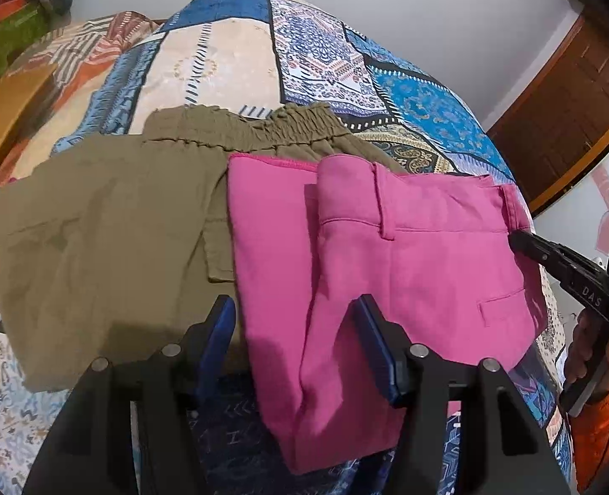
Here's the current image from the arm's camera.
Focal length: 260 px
depth of the spot at pixel (349, 344)
(Unit: cm)
Answer: 10.3
Estimate the distance between the camera and the spot at pixel (374, 38). (Unit: cm)
Answer: 104.5
Would you say the spot at pixel (262, 389) lies more than 15 cm from where the camera is? Reply YES or NO.
Answer: NO
